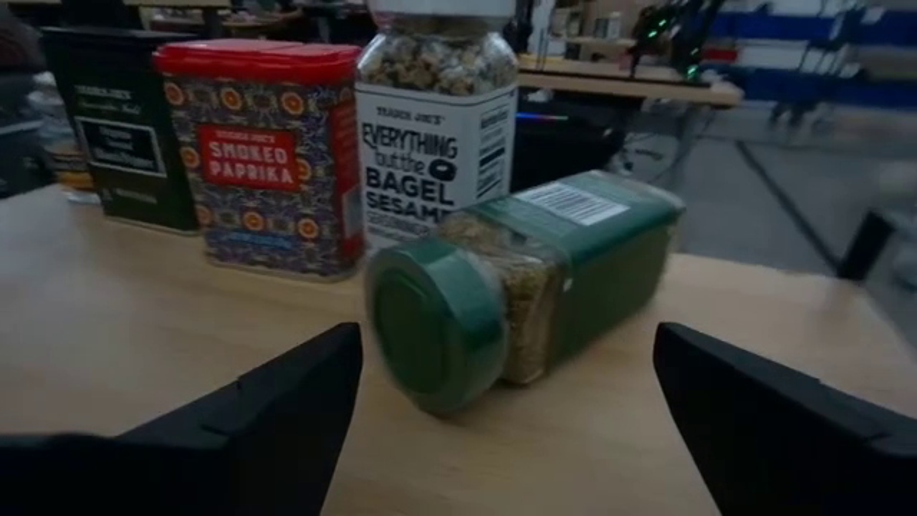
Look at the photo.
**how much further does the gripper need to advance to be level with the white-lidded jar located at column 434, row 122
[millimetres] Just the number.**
45

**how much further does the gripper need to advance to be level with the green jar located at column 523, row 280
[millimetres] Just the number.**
13

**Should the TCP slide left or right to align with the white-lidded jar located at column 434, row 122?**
left

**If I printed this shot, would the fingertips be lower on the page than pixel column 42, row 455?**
no

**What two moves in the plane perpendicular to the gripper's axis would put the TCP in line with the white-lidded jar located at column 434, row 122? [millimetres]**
19 left, 46 up

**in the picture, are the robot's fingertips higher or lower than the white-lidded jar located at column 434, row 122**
lower

